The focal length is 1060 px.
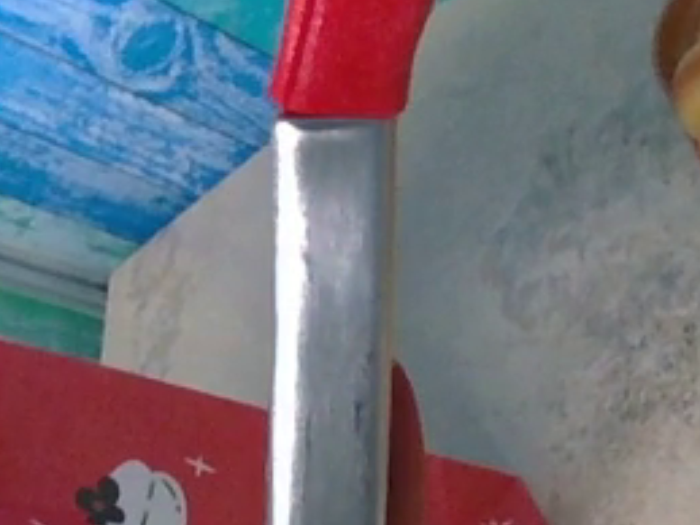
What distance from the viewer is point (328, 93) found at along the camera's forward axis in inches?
2.71

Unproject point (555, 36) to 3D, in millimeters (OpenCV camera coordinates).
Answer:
(107, -117, 559)

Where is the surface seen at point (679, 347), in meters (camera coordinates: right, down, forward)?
(0.136, 0.035, 0.439)

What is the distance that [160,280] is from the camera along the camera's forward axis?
0.873 m

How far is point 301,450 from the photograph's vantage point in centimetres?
7.3

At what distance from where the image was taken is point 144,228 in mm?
926

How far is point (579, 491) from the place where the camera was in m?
0.458

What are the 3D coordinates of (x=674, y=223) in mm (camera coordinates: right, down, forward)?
(140, -16, 460)

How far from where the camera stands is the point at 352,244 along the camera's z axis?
71mm

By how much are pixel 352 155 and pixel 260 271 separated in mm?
675

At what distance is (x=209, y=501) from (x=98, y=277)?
65.0 cm

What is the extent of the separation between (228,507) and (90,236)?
605 mm

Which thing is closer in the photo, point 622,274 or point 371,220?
point 371,220

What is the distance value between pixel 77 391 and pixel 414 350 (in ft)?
0.828

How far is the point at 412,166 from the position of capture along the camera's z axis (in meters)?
0.629

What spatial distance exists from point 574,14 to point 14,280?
603 millimetres

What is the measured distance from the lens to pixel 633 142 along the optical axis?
1.618 ft

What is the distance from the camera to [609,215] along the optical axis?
1.613 feet

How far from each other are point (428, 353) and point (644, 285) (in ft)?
0.459
